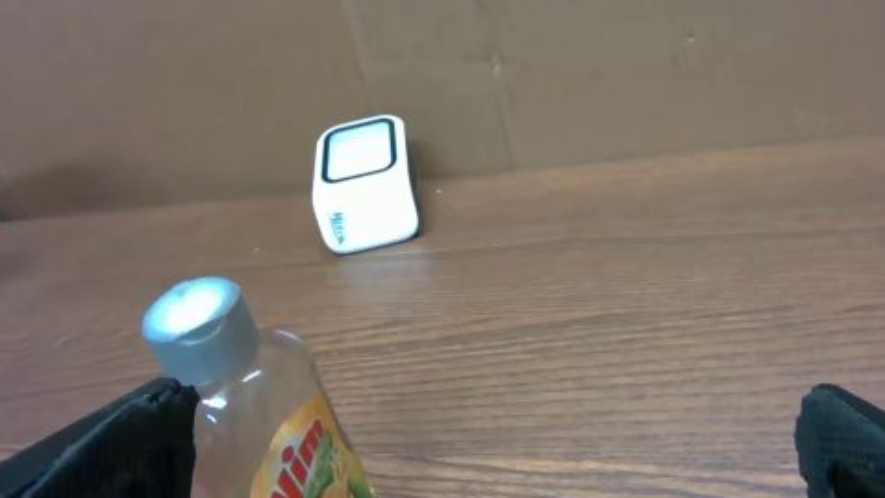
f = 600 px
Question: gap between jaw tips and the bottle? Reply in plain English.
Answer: approx 15.2 cm

